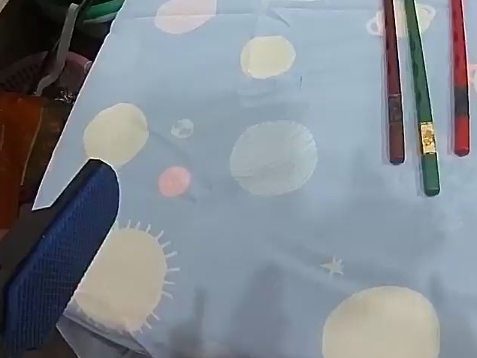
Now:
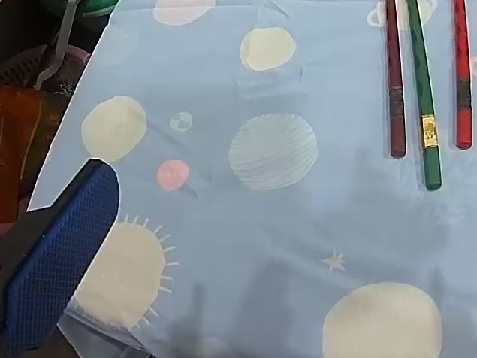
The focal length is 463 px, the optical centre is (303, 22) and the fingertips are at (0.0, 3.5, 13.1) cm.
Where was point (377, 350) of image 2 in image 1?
[375, 353]
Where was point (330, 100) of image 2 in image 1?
[329, 107]
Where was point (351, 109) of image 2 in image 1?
[350, 116]
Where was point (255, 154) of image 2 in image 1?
[256, 161]
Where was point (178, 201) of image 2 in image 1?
[179, 207]
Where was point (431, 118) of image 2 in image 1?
[429, 125]
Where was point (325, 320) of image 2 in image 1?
[325, 323]
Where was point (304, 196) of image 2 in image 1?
[304, 202]
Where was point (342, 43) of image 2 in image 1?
[342, 51]
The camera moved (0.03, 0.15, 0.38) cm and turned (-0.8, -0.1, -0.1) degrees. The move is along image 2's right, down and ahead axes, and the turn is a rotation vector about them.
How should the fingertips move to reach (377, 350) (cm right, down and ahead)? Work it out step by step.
Same point in image 1: (375, 353)
Lens distortion: too large to triangulate
Depth by eye ≈ 16.1 cm
Right of the camera ≈ 3.2 cm
Down from the camera ≈ 14.1 cm
Offset = (right, down, depth) - fingertips = (3.2, 14.1, 16.1) - (0.0, 3.5, 13.1) = (3.2, 10.6, 3.0) cm
Between the fingers? no
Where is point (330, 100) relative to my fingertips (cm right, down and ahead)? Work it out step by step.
Same point in image 1: (329, 107)
Lens distortion: small
With the camera's turn undone = (329, 107) rotated by (0.8, 0.1, 0.1) degrees = (330, 100)
Parallax in x = 330 - 330 = 0 px, too small to triangulate
Depth by eye ≈ 25.5 cm
Right of the camera = (x - centre x) · depth / focal length = (330 - 303) · 25.5 / 463 = 1.5 cm
Down from the camera = (y - centre y) · depth / focal length = (100 - 22) · 25.5 / 463 = 4.3 cm
Offset = (right, down, depth) - fingertips = (1.5, 4.3, 25.5) - (0.0, 3.5, 13.1) = (1.5, 0.8, 12.4) cm
Between the fingers? no
